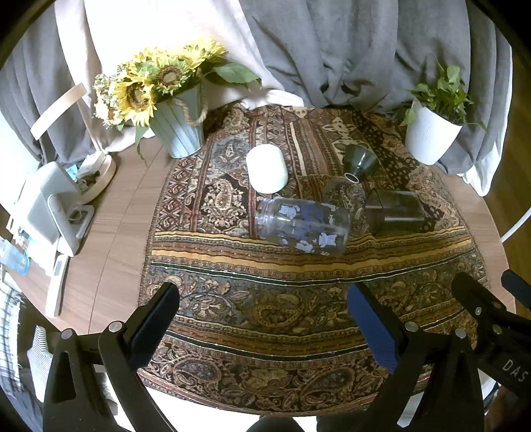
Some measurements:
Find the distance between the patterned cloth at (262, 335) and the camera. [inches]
approximately 9.2 in

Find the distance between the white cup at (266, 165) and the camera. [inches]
approximately 12.7 in

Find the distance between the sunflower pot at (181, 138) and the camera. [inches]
approximately 15.7 in

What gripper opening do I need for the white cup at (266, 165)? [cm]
approximately 6.3 cm

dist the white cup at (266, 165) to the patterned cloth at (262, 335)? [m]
approximately 0.252 m

